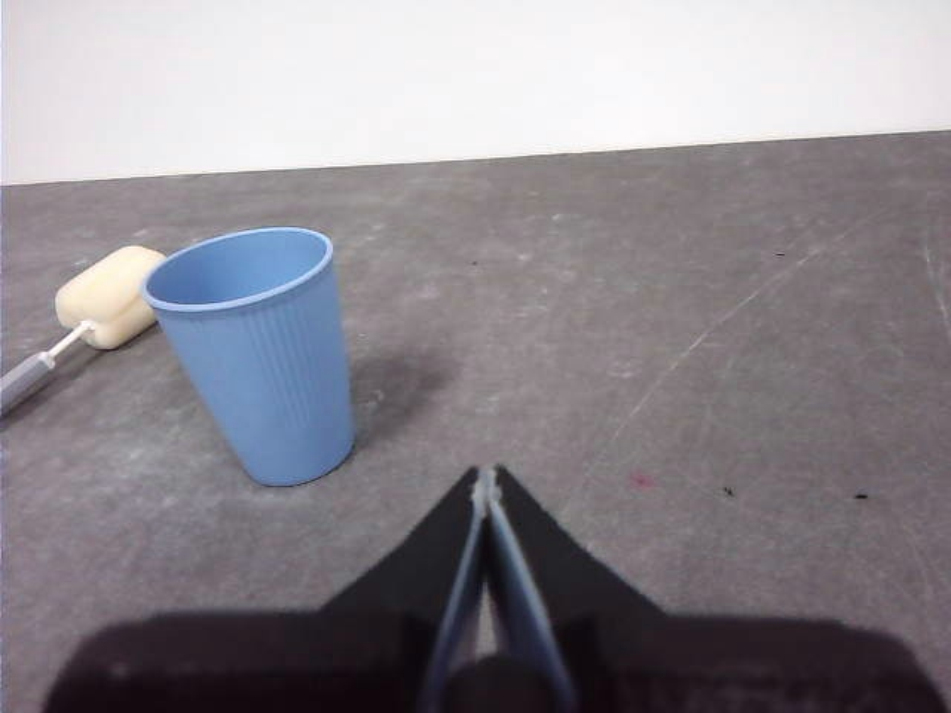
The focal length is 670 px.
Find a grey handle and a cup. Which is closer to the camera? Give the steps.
Grey handle: pixel (27, 378), depth ~ 41.3 cm
Cup: pixel (245, 305), depth ~ 25.2 cm
Comparison: 25.2 < 41.3
Closer: cup
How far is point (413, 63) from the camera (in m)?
0.717
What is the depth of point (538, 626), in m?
0.081
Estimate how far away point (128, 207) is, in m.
0.749
